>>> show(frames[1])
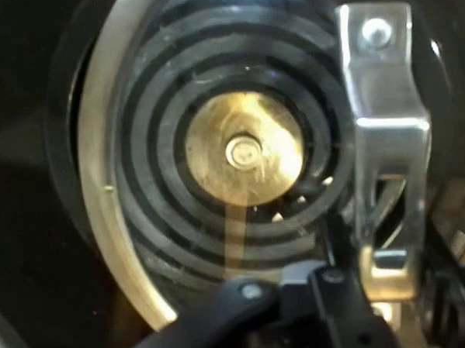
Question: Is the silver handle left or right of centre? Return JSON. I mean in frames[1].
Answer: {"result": "right"}

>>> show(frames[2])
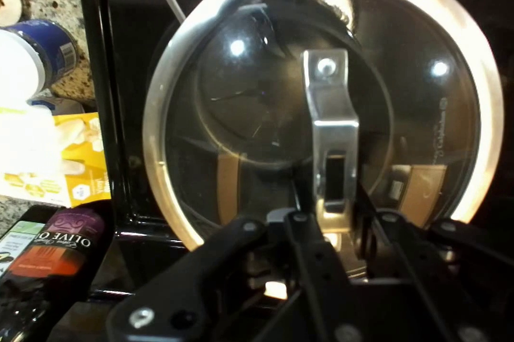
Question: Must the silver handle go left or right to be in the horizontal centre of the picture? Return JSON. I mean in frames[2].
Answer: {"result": "left"}

